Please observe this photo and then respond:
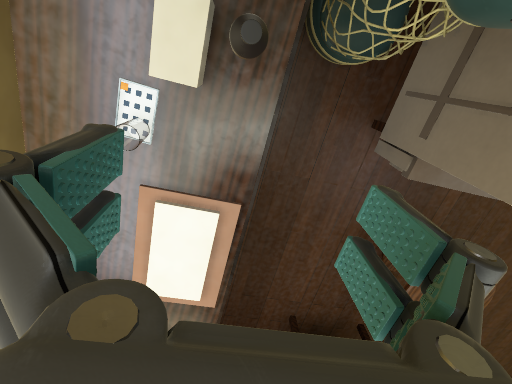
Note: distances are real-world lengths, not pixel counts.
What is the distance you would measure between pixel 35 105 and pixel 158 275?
685mm

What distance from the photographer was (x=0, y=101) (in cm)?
147.3

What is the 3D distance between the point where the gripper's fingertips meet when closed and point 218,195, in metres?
0.827

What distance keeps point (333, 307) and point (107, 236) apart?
301.2 cm

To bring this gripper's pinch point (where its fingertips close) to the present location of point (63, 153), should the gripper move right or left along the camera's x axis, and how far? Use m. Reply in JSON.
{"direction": "left", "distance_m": 0.050}

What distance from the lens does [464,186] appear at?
1433 mm

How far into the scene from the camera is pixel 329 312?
2.781m

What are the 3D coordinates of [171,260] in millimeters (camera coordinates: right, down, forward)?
(-320, 259, 1011)

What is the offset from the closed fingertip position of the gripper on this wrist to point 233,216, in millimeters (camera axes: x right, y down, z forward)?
(-76, 82, 841)

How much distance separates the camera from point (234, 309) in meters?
2.667

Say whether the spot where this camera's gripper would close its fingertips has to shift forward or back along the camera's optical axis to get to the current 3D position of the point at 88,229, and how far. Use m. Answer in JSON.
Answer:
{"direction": "back", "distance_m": 0.033}

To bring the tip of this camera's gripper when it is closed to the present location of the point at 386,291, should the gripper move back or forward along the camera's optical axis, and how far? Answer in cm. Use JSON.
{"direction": "back", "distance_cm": 2.3}

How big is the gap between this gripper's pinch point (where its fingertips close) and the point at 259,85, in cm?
74.4

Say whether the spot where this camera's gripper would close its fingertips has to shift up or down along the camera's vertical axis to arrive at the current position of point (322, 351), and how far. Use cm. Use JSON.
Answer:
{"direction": "down", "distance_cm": 1.8}

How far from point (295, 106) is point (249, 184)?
44.05 inches

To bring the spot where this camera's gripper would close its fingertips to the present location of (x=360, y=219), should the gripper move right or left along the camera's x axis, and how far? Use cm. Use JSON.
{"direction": "right", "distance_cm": 5.7}

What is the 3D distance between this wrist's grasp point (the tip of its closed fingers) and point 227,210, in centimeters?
83.6

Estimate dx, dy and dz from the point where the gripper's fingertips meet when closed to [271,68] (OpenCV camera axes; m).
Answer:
(0.050, -0.368, 0.651)

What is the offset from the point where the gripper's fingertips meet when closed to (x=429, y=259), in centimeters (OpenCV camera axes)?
(6.4, 1.6, -3.8)

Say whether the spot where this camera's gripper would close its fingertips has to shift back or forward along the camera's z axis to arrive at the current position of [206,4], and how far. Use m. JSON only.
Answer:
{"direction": "forward", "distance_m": 0.475}
